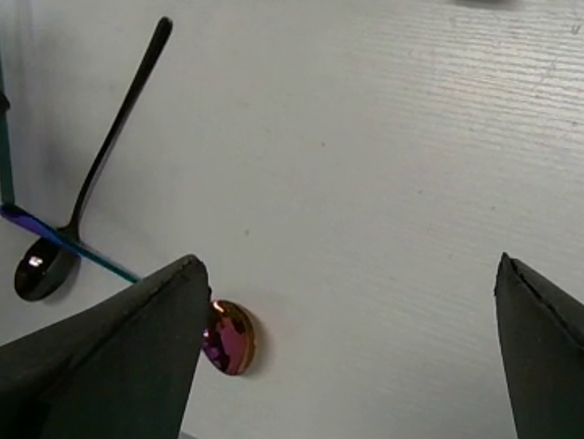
Seen from the camera, which is farther off, the surface at x=5, y=207 or the surface at x=581, y=155?
surface at x=5, y=207
Looking at this photo, what's the depth of the surface at x=0, y=314, in mm? Digits only.
494
Determine whether the surface at x=194, y=290 or the surface at x=301, y=371 is closer to the camera.
surface at x=194, y=290
What's the depth to the surface at x=205, y=83, in mm? Digits only.
411
Depth of the surface at x=130, y=72 from the viewer, in mm? Digits only.
439
If I drew a straight line from the surface at x=130, y=72 to the surface at x=194, y=290, how long would it be, in mm? Digits only.
328
If you measured straight from the surface at x=0, y=314 to the surface at x=581, y=155 with a ruler, what would you get, in mm? Digits only.
415
